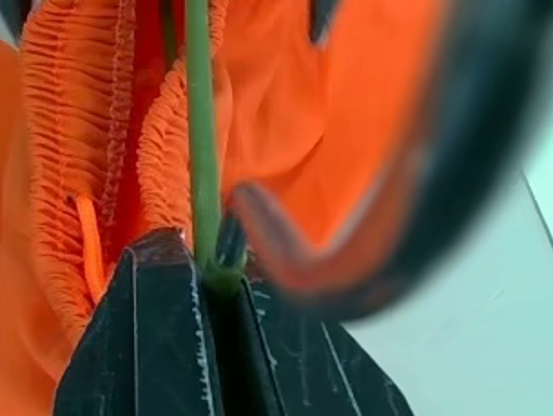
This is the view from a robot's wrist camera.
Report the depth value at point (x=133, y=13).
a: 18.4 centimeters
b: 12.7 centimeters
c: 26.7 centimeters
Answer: b
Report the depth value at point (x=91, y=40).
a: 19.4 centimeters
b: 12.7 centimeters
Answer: b
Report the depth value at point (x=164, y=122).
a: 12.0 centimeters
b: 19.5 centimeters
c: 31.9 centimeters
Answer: a
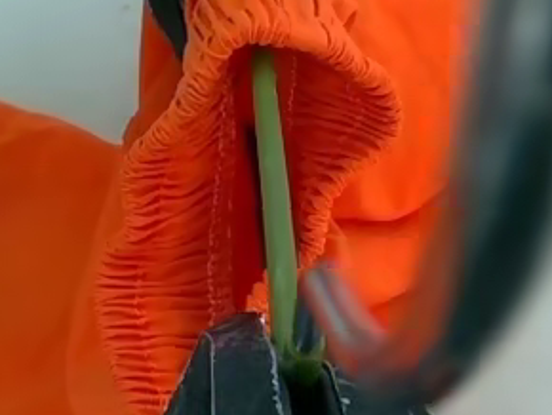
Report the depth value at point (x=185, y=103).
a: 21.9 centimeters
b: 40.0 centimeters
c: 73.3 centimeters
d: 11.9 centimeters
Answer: d
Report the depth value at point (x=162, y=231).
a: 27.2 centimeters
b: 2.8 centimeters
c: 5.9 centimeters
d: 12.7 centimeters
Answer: d
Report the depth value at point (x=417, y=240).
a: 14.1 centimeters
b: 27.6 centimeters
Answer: b
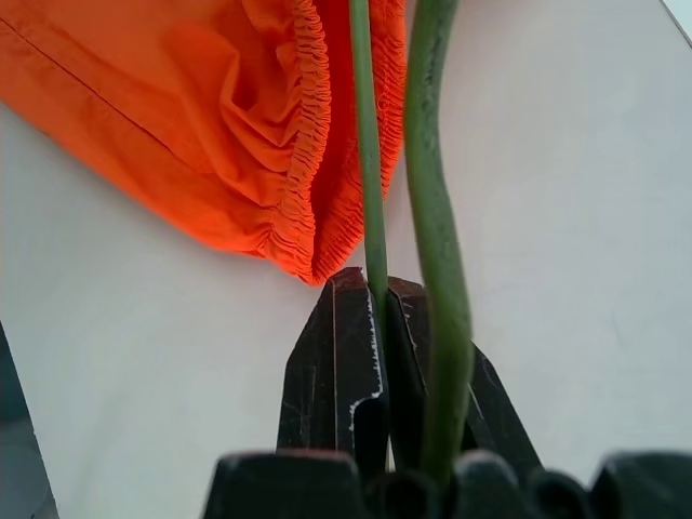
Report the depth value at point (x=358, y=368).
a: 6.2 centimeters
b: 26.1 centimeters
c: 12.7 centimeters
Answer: a
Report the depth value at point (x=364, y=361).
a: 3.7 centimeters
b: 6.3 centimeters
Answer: b
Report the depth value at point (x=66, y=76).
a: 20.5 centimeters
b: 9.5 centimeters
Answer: a
